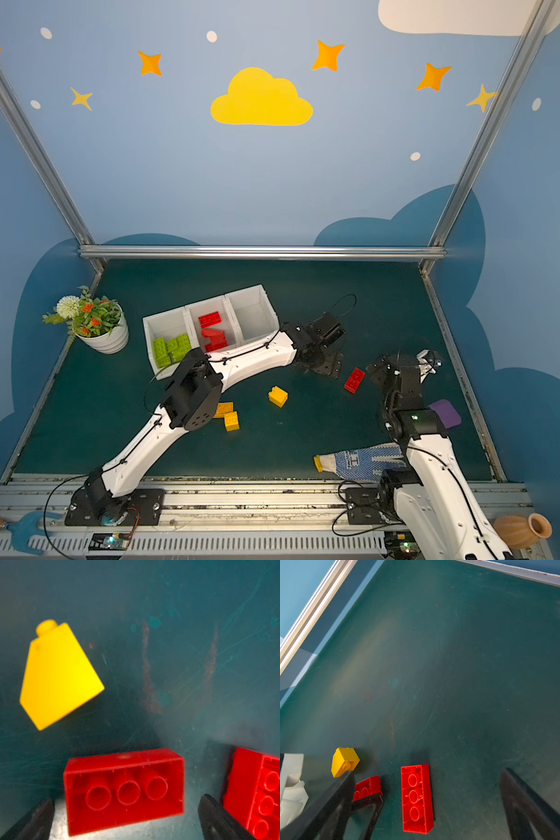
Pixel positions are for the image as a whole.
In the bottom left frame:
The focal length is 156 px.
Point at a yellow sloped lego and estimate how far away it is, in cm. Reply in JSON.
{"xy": [58, 676], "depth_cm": 6.4}
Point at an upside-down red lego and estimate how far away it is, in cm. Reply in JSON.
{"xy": [124, 790], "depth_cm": 8.6}
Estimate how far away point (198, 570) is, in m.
0.104
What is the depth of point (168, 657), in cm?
10.4
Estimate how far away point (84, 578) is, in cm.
9.1
